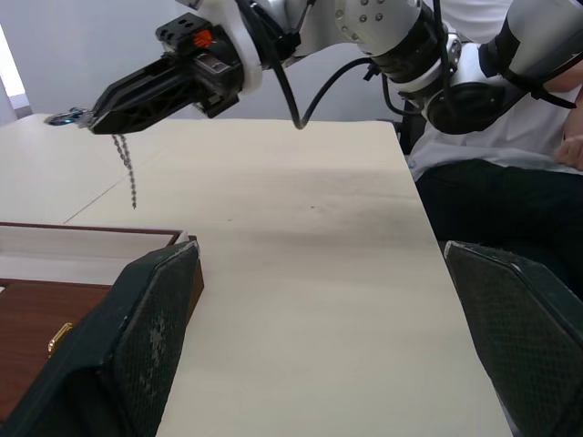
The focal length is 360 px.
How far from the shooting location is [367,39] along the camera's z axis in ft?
0.901

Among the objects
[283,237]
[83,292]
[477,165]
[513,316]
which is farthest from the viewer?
[477,165]

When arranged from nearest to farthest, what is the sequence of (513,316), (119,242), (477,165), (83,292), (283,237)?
(513,316)
(83,292)
(119,242)
(283,237)
(477,165)

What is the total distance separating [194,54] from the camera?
0.743 feet

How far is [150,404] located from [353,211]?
1.156 ft

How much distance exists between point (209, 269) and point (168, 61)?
0.171m

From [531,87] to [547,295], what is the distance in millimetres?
319

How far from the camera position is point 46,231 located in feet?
0.901

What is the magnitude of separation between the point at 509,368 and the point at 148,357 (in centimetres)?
7.2

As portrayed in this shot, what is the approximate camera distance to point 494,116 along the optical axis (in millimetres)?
321

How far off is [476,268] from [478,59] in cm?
29.9

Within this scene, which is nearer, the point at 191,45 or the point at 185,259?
the point at 185,259

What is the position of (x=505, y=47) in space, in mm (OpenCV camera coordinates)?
(176, -141, 297)

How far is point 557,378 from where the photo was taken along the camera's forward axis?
6.1 centimetres

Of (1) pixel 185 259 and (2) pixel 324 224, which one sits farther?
(2) pixel 324 224

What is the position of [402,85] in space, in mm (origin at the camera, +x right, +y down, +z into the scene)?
(97, -117, 318)

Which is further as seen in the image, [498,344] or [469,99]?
[469,99]

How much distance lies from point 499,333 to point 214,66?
8.18 inches

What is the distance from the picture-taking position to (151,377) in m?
0.067

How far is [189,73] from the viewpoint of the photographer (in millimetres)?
230

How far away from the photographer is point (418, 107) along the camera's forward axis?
13.55 inches

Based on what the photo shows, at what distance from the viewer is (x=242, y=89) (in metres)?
0.239

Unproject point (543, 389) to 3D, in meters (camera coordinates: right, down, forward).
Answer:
(0.045, 0.031, 0.064)
